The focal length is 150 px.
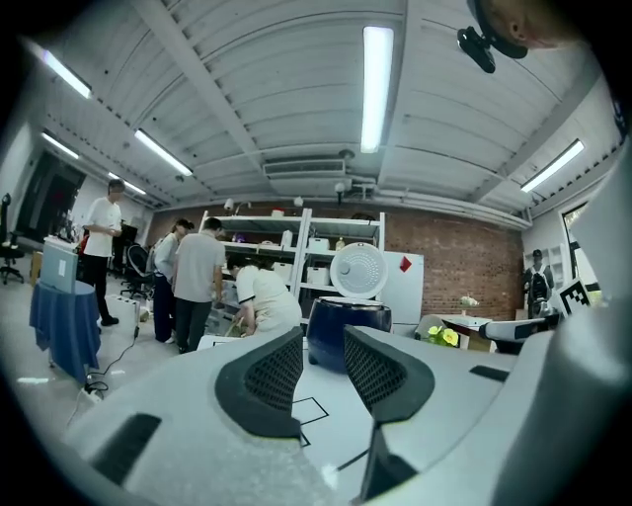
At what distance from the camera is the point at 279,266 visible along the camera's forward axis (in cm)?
186.9

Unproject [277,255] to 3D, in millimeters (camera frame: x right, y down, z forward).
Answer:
(-717, 43, 2397)

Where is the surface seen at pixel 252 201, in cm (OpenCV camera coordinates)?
(-143.1, -107.2, 283.3)

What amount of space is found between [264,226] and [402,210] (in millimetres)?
2402

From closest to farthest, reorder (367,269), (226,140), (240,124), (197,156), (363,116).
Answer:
(367,269) < (363,116) < (240,124) < (226,140) < (197,156)

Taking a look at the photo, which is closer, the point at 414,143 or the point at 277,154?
the point at 414,143

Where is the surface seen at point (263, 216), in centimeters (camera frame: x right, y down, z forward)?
(-84.0, -51.8, 203.4)

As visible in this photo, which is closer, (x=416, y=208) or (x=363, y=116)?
(x=363, y=116)

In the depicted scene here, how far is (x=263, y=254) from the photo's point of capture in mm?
2465

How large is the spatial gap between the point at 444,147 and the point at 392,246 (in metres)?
1.649

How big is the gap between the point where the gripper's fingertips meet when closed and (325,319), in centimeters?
32.7

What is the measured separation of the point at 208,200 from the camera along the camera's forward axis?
10.223 feet

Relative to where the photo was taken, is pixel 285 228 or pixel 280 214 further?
pixel 285 228

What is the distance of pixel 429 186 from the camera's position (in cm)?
220.4

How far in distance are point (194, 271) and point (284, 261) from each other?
1408 mm

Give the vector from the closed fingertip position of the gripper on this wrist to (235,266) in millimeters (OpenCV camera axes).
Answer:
(-753, 63, 1075)

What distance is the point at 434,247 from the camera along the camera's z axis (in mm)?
2203

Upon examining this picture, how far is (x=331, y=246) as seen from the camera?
2.410 m

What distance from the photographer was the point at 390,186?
7.990ft

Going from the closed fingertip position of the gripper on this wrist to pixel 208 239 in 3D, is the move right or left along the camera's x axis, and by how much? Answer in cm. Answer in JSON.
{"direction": "left", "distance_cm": 110.2}

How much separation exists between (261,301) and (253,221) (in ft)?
5.110

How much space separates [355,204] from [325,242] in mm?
1165

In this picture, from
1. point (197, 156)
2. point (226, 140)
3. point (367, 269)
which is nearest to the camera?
point (367, 269)

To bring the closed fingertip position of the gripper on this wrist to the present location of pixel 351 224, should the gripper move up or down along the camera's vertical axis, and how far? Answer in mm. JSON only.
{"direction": "up", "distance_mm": 411}

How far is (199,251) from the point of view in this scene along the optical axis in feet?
3.839

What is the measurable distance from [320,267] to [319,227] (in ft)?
2.092

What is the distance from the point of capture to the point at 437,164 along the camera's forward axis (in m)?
1.696
